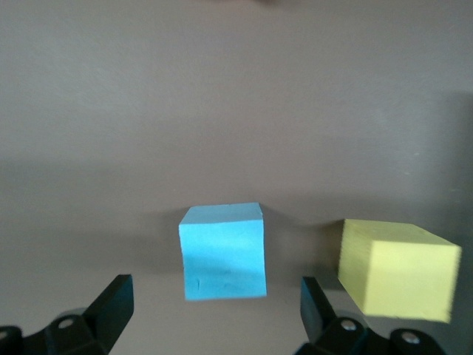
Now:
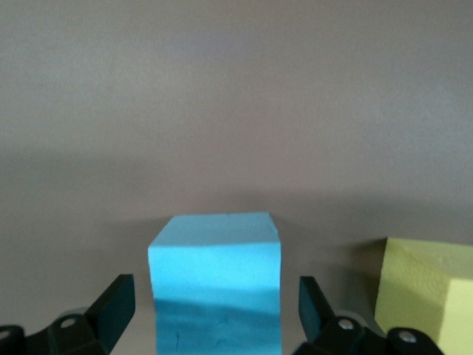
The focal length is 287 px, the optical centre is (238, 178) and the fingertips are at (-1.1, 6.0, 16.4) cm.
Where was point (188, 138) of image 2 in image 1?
[199, 151]
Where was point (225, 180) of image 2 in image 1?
[227, 180]
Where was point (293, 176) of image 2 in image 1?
[275, 176]
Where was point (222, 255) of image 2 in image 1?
[226, 228]
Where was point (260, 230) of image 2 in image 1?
[251, 213]
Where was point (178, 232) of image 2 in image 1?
[197, 215]
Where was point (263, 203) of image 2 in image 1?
[254, 196]
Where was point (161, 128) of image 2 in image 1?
[180, 144]
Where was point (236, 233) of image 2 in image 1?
[235, 215]
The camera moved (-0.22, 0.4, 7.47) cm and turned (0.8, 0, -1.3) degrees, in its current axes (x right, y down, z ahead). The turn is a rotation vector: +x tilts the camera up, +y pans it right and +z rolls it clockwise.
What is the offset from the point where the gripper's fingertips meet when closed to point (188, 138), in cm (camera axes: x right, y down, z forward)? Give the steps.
In image 1: (199, 151)
Lens distortion: small
Without the rotation = (199, 151) rotated by (-0.8, 0, 1.3) degrees = (200, 154)
Parallax in y = 154 − 138 = 16 px
Pixels from centre = 154 − 178 = -24 px
Depth = (focal length × move down − pixels from centre × move ahead) ÷ parallax = (287 × 0.4 − (-24) × 7.47) ÷ 16 = (114.8 − (-179.28)) ÷ 16 = 294.08 ÷ 16 = 18.4 cm
Right of the camera = (x − centre x) × depth ÷ focal length = (188 − 238) × 18.4 ÷ 287 = -3.2 cm
Down from the camera = (y − centre y) × depth ÷ focal length = (138 − 178) × 18.4 ÷ 287 = -2.6 cm
From the fingertips = (right, down, depth) − fingertips = (-3.2, -2.6, 18.4) − (-1.1, 6.0, 16.4) = (-2.1, -8.6, 2.0) cm
Would closing now pinch that exact spot? no
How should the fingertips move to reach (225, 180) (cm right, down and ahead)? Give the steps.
In image 1: (227, 180)
Lens distortion: small
Without the rotation = (227, 180) rotated by (-0.8, 0, 1.3) degrees = (227, 184)
Parallax in y = 184 − 180 = 4 px, too small to triangulate
Estimated depth ≈ 18.5 cm
Right of the camera = (x − centre x) × depth ÷ focal length = (225 − 238) × 18.5 ÷ 287 = -0.8 cm
Down from the camera = (y − centre y) × depth ÷ focal length = (180 − 178) × 18.5 ÷ 287 = 0.1 cm
From the fingertips = (right, down, depth) − fingertips = (-0.8, 0.1, 18.5) − (-1.1, 6.0, 16.4) = (0.3, -5.9, 2.1) cm
Would closing now pinch that exact spot? no
